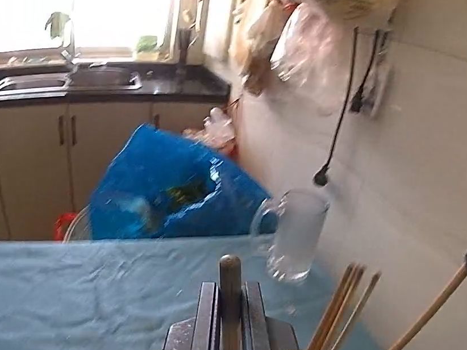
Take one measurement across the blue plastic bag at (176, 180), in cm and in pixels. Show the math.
Real size: about 40.5 cm
Opposite edges: (98, 182), (255, 179)
Size in the image = sqrt((255 - 98)^2 + (182 - 179)^2) = 157 px
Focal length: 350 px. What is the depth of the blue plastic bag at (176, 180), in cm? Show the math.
Distance = focal length * real size / size in the image = 350 * 40.5 / 157 = 90.3 cm
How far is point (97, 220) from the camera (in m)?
0.776
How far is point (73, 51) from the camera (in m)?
1.558
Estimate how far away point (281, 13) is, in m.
0.874
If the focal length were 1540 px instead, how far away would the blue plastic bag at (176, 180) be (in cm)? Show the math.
Distance = focal length * real size / size in the image = 1540 * 40.5 / 157 = 397.3 cm
